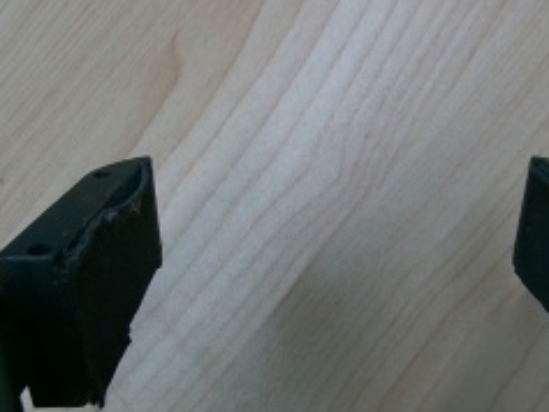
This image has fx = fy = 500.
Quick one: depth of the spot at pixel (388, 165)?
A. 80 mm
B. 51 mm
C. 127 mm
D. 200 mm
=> C.
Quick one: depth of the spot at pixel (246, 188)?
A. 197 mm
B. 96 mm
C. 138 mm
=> C.
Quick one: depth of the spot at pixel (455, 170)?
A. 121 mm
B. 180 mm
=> A.
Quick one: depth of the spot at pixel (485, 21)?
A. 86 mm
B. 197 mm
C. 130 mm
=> C.
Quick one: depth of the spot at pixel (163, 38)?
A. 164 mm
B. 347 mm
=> A.
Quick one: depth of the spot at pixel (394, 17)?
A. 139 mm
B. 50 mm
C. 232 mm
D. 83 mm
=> A.
